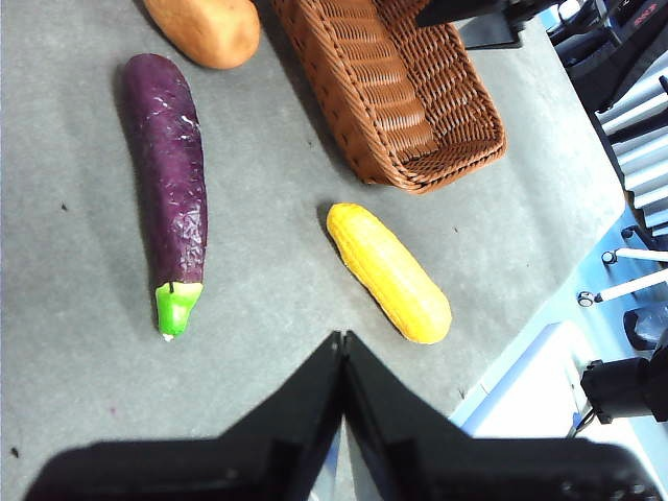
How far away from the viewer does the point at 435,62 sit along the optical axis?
0.477 metres

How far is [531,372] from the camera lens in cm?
48.8

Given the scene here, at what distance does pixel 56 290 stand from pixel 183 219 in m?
0.071

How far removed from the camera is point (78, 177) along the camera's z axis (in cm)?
26.5

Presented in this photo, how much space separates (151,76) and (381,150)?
0.156 meters

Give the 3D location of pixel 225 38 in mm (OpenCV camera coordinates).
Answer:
(-75, -138, 309)

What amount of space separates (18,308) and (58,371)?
3.6cm

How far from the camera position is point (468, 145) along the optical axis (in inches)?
18.30

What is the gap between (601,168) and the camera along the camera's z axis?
31.33 inches

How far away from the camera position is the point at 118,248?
0.266 metres

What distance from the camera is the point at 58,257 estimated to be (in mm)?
246

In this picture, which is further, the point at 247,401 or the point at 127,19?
the point at 127,19

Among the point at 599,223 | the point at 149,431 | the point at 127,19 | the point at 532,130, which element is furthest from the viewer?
the point at 599,223

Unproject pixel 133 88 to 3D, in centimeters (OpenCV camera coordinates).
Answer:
(-11.8, -9.3, 27.0)

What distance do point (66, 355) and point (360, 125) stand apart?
0.761 ft

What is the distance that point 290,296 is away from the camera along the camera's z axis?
32.9 cm

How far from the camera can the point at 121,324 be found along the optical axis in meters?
0.255

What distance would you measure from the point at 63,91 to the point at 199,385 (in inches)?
7.36

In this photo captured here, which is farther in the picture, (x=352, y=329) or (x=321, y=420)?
(x=352, y=329)

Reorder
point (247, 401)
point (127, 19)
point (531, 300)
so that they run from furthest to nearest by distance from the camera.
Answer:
point (531, 300) → point (127, 19) → point (247, 401)

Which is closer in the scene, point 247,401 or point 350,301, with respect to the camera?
point 247,401

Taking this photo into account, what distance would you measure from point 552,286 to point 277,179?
1.241ft

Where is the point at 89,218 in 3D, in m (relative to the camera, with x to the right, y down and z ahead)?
(-0.139, -0.018, 0.262)
